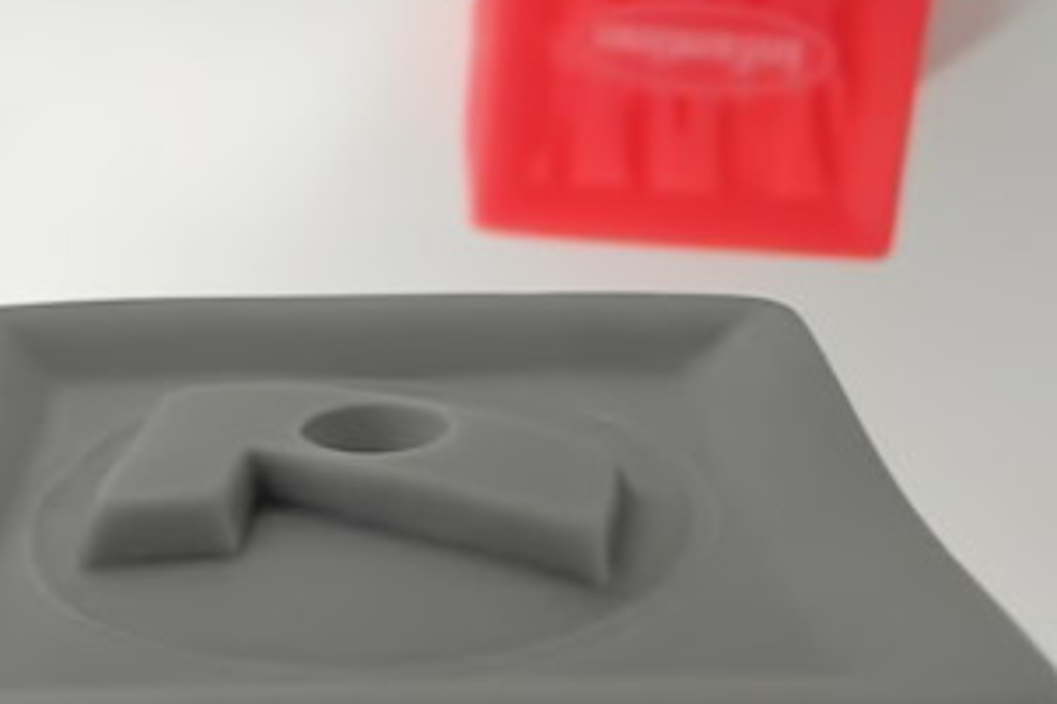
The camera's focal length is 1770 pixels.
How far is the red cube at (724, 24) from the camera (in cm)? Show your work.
Physical size ≈ 5.5 cm
Edge pixels: (482, 5), (921, 41)
Apparent size = √((921 − 482)² + (41 − 5)²) = 440 px
Distance = focal length × physical size / apparent size = 1770 × 5.5 / 440 = 22.1 cm
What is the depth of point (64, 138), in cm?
27.7
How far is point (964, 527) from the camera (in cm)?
29.4
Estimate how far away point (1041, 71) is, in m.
0.272
